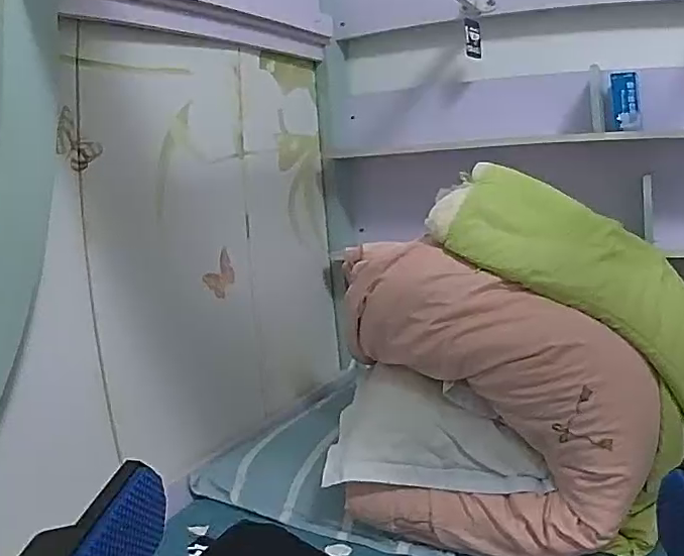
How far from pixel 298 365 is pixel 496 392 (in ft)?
2.042

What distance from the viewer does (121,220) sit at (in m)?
0.961

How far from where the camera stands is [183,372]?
1.078 m

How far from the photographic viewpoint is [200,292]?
1.123 meters

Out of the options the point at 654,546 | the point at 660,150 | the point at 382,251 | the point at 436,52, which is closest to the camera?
the point at 654,546

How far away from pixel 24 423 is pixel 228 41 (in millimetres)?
792

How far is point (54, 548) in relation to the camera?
0.281 feet

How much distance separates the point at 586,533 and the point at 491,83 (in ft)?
3.201

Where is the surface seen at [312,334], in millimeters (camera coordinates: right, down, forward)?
(-70, 131, 1445)

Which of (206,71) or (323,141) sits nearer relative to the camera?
(206,71)

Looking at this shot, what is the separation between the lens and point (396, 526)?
887mm

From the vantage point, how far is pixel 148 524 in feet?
0.357

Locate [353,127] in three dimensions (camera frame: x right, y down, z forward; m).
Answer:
(0.025, -0.373, 1.512)

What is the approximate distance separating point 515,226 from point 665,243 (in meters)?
0.452

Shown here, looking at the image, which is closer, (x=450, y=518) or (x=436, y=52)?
(x=450, y=518)

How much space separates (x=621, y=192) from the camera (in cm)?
118.9

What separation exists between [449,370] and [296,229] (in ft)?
2.019

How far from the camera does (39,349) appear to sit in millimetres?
813

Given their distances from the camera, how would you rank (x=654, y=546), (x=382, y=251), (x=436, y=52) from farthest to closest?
(x=436, y=52) > (x=382, y=251) > (x=654, y=546)

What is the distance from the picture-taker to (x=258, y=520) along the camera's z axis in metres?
1.006

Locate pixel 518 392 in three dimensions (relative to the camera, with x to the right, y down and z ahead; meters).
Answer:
(0.243, 0.158, 0.827)

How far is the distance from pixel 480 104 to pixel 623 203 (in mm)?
392

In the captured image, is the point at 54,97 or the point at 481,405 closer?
the point at 54,97
